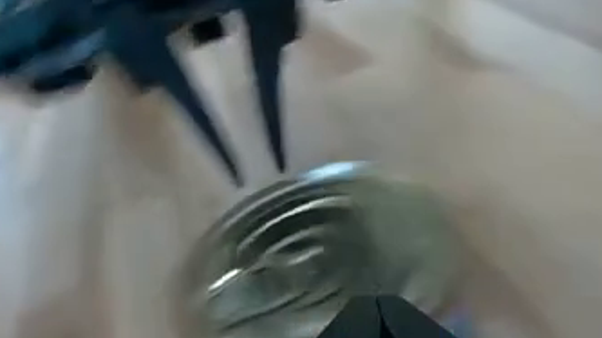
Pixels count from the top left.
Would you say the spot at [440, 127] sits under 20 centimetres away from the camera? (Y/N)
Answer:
N
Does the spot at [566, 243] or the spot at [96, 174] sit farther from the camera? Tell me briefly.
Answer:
The spot at [96, 174], it's more distant.
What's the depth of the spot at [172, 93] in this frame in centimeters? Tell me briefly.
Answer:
26.0 centimetres or so.
